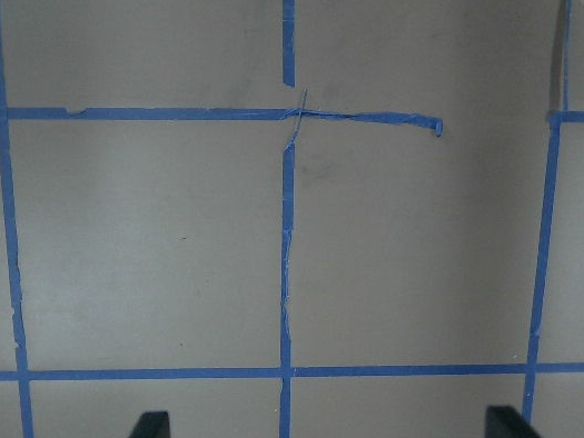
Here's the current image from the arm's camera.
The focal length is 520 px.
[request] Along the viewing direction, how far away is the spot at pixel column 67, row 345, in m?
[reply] 0.474 metres
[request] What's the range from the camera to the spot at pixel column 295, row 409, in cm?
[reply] 49.6 centimetres
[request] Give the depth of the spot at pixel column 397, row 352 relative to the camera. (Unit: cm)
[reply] 49.3 centimetres
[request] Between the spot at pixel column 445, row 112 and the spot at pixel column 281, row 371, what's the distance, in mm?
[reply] 282 millimetres
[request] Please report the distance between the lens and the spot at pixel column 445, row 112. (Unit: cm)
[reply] 46.1 centimetres
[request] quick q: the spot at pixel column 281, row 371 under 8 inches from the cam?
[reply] No
